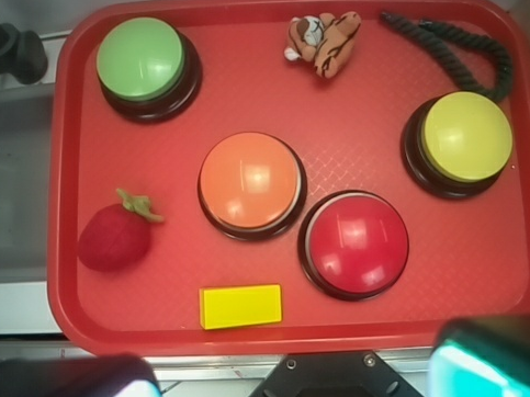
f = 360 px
If the green button at (141, 59) were picked up and set down at the red button at (354, 241), it would have traveled across the image to the right.
Carrying the small toy tiger to the red plush strawberry at (114, 237) means a horizontal move to the left in the frame.
The yellow button at (465, 138), as compared with the small toy tiger, is found further to the right in the image.
To reach the orange button at (251, 181), the green button at (141, 59) would have to move horizontally in the image, toward the right.
The answer for where the yellow button at (465, 138) is vertically in the image relative to the small toy tiger is down.
The answer for where the red button at (354, 241) is vertically in the image relative to the red tray at (297, 329) is up.
If the robot picked up the red plush strawberry at (114, 237), it would carry it to the red tray at (297, 329) by moving it to the right in the frame.
Going from the yellow block at (240, 306) to the yellow button at (465, 138) in camera left/right, up/down and forward/back terms: 171 mm right, 128 mm up and 5 mm back.
